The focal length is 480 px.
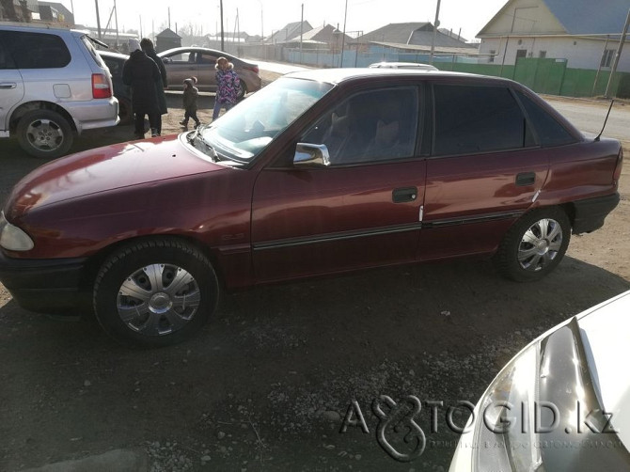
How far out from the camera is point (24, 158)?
24.1 ft

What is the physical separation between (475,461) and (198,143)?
2772 mm

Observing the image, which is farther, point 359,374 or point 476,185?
point 476,185

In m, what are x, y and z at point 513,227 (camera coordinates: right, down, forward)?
(1.54, -0.07, 3.75)

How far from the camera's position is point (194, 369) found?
283 centimetres

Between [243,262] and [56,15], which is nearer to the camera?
[243,262]

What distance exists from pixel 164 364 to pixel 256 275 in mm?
759

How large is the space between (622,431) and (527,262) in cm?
284

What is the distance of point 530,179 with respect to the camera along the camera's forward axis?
11.9ft

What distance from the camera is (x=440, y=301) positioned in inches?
148

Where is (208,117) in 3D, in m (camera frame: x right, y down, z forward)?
(-2.63, -2.93, 11.92)

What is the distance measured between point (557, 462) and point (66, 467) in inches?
78.6

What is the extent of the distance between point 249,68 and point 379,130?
12416 mm

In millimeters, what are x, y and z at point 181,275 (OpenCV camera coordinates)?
(-793, 236, 2861)

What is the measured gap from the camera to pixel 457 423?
255cm

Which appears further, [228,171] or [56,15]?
[56,15]

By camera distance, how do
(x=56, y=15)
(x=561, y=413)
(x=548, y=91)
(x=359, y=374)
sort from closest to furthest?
(x=561, y=413)
(x=359, y=374)
(x=548, y=91)
(x=56, y=15)

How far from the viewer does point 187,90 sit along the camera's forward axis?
9.38 meters

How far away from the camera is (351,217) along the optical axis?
3.12m

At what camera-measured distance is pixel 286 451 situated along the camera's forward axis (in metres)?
2.29

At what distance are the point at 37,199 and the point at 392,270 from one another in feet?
7.66

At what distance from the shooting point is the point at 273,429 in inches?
95.3

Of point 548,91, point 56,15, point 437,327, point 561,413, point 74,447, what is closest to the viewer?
point 561,413
